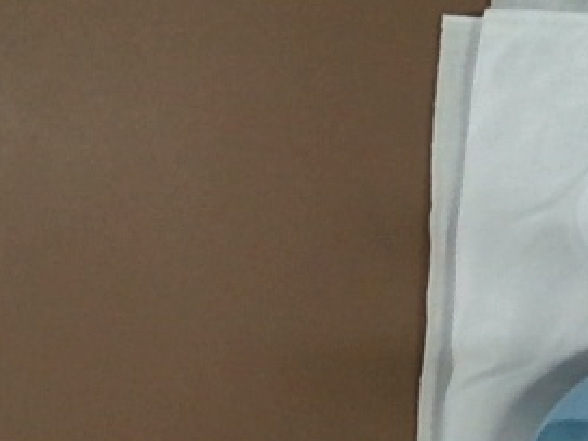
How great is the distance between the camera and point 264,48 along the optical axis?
0.512 meters

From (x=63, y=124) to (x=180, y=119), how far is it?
0.072m

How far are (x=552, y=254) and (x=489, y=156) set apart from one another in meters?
0.071

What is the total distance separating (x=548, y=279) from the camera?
1.710 ft

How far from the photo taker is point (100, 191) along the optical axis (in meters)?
0.513

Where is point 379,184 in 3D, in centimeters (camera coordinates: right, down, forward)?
(5.1, -2.1, 51.7)

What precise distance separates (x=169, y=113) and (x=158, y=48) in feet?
0.130

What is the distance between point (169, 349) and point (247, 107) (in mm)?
157

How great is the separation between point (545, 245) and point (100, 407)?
293 millimetres

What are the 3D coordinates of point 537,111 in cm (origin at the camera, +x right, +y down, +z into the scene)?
(14.4, -6.4, 51.5)

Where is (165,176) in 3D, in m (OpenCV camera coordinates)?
(-0.080, -0.027, 0.514)

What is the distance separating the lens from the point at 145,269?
516mm

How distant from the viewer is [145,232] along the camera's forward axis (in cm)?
51.5

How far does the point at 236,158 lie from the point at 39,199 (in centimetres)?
12.5

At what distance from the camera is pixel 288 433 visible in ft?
1.708

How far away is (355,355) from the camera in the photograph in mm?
521

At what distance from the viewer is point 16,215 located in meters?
0.512

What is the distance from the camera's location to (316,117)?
1.691ft
